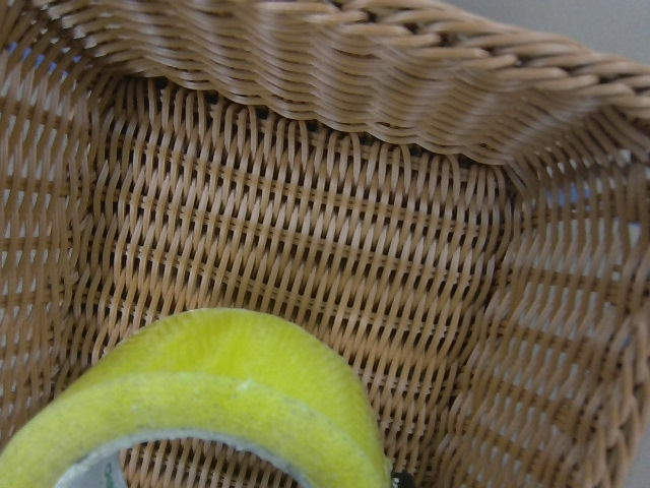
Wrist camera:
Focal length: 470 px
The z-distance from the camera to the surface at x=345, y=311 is 204 mm.
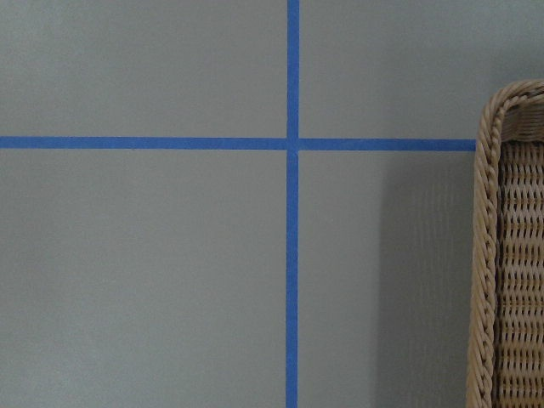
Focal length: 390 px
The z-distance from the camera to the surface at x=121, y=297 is 342 mm.
